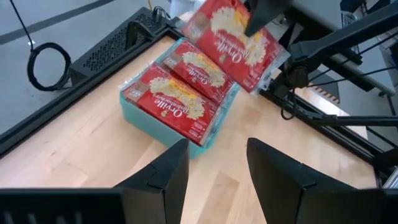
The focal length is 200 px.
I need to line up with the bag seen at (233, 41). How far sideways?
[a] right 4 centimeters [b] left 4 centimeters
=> a
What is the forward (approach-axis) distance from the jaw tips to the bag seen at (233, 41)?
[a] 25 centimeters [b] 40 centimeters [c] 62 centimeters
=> a
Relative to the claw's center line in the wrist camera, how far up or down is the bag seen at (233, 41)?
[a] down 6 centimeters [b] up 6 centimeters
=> b
